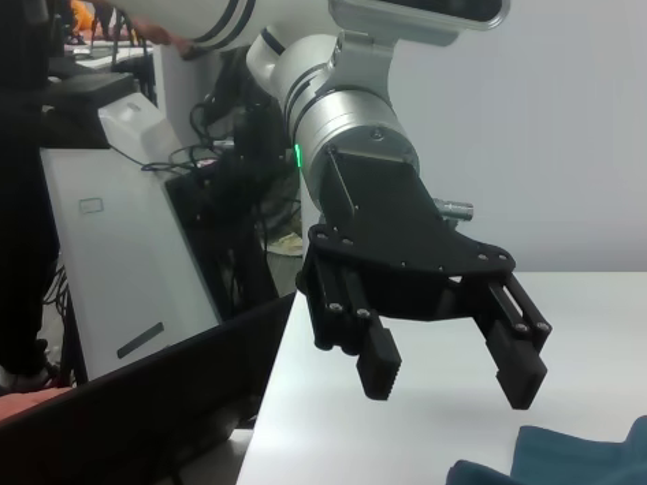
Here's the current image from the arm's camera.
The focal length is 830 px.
The distance of the bench at (367, 465) from the dark laptop at (64, 450) is about 1.0 feet.
The dark laptop at (64, 450) appears at a camera distance of 2.2 feet.
From the point at (121, 215) to the point at (246, 299) it is 1.4 feet.
